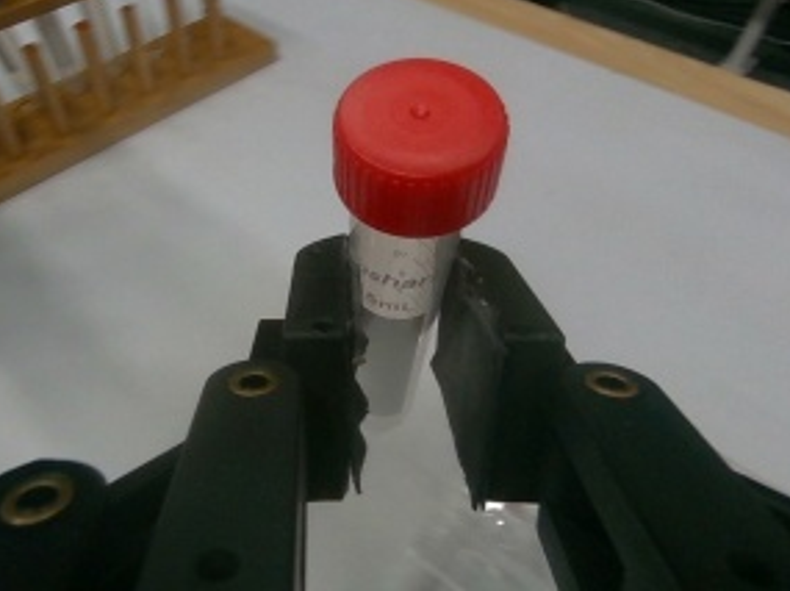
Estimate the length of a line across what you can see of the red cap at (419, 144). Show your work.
Actual size ≈ 1.8 cm
Edges: (419, 59), (419, 234)
Apparent size = 234 − 59 = 175 px
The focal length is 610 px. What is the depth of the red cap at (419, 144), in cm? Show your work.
Distance = focal length × actual size ÷ apparent size = 610 × 1.8 ÷ 175 = 6.3 cm
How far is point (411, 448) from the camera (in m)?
0.248
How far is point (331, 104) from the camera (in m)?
0.411
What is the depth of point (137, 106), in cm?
38.2
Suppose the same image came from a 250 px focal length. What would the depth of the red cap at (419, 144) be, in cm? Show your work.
Distance = focal length × actual size ÷ apparent size = 250 × 1.8 ÷ 175 = 2.6 cm
